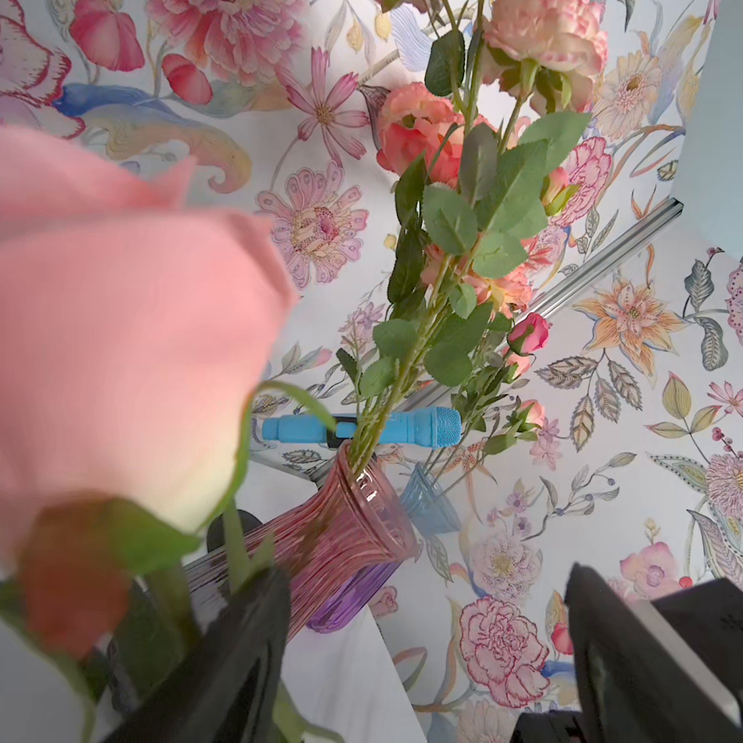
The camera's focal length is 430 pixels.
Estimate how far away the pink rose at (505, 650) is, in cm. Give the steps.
True size ~ 13.1 cm
Edge pixels: (467, 672), (536, 633)
Apparent size = sqrt((536 - 467)**2 + (672 - 633)**2) = 79 px
Depth = focal length * true size / apparent size = 430 * 13.1 / 79 = 71.3 cm
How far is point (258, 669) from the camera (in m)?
0.08
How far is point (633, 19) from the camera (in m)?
0.55
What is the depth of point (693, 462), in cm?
75.2
